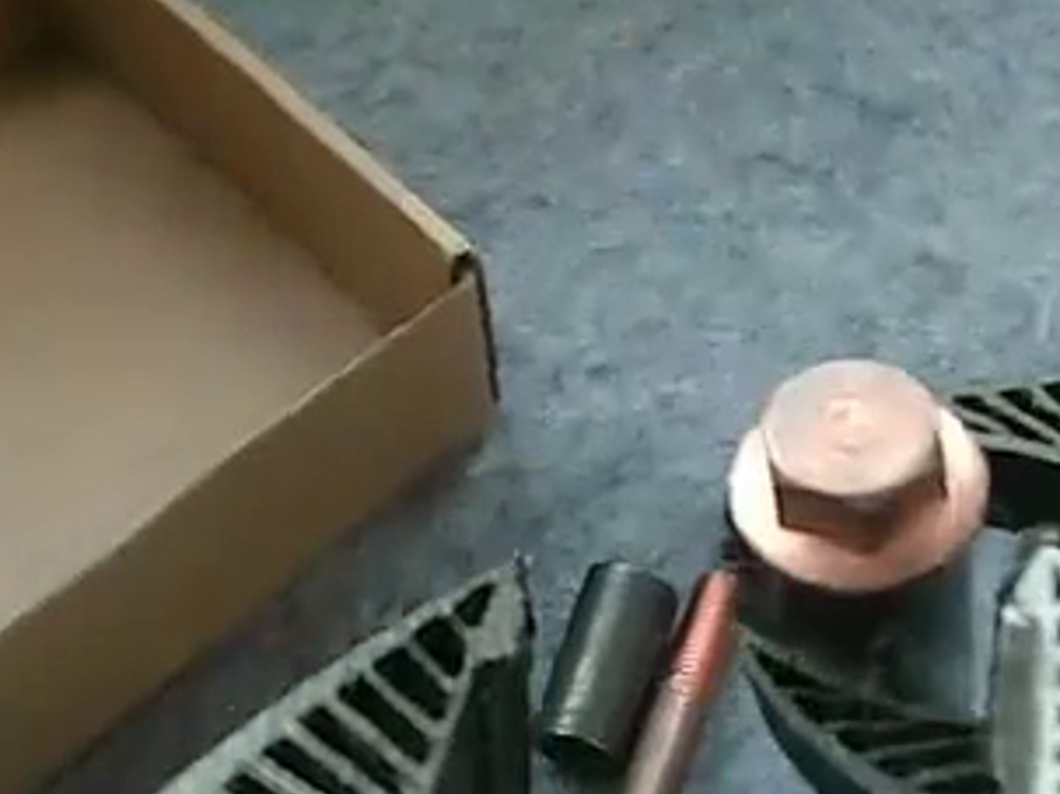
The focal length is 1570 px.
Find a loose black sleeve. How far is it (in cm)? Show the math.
Position in the image: (620, 655)
Edge pixels: (568, 769), (643, 569)
Apparent size = √((643 − 568)² + (769 − 569)²) = 214 px
Real size ≈ 3.7 cm
Depth = focal length × real size ÷ apparent size = 1570 × 3.7 ÷ 214 = 27.1 cm
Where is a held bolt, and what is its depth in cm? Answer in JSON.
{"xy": [855, 473], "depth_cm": 12.3}
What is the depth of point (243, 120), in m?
0.312
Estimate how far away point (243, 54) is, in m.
0.300
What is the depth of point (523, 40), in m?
0.374
